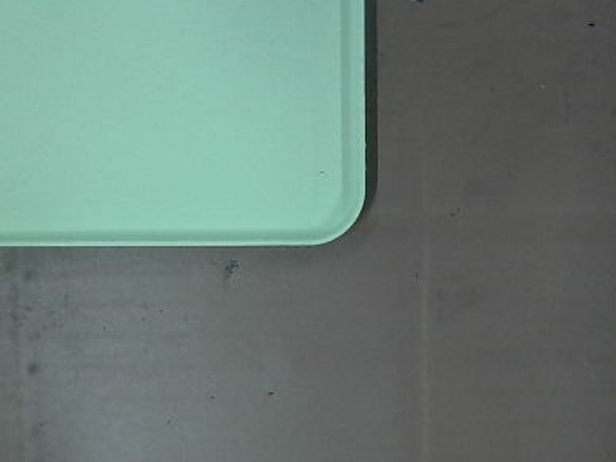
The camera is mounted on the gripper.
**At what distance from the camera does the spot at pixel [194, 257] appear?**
Around 18.2 inches

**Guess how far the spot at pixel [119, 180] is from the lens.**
Around 18.3 inches

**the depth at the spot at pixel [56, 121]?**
Around 18.3 inches

